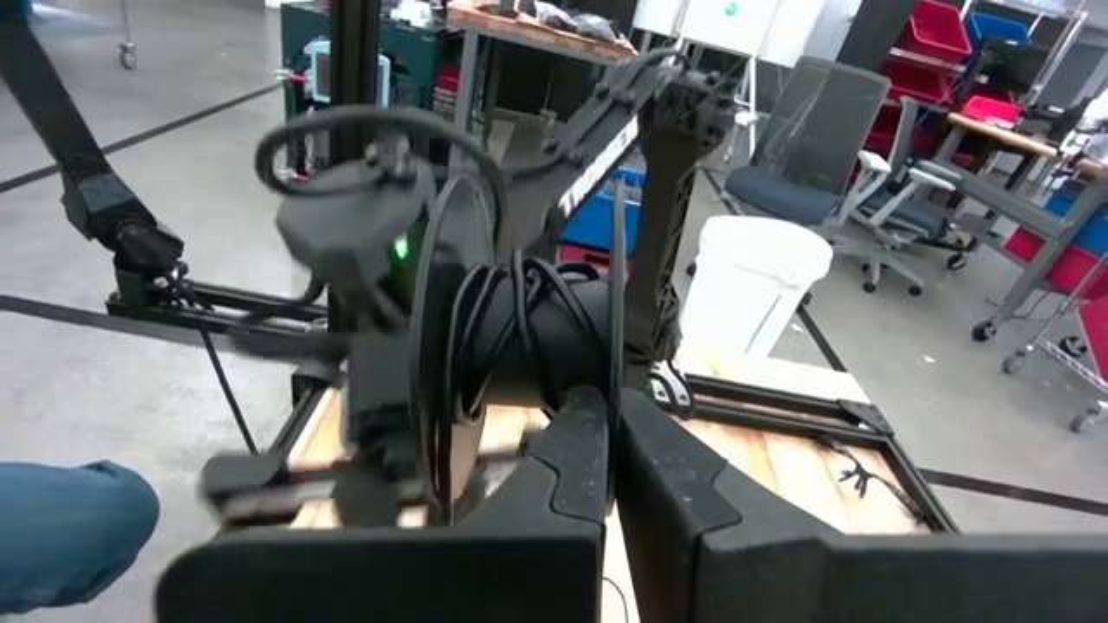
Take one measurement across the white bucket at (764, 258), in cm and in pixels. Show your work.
True size: about 36.0 cm
Edges: (695, 278), (799, 304)
Size in the image = sqrt((799 - 695)^2 + (304 - 278)^2) = 107 px
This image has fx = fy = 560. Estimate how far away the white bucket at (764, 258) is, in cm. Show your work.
Depth = focal length * true size / size in the image = 560 * 36.0 / 107 = 188.4 cm
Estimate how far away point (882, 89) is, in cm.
257.7
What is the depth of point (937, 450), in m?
2.144
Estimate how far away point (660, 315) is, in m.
0.651
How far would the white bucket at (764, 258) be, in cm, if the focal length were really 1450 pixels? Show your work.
Depth = focal length * true size / size in the image = 1450 * 36.0 / 107 = 487.9 cm
